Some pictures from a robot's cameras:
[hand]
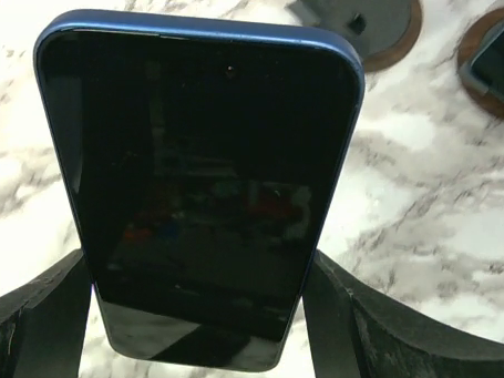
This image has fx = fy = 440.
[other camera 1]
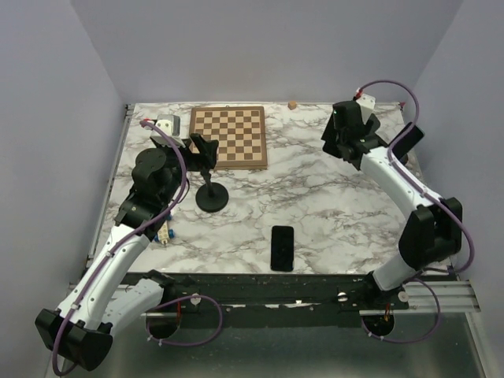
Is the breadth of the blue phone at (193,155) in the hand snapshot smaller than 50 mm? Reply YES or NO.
NO.
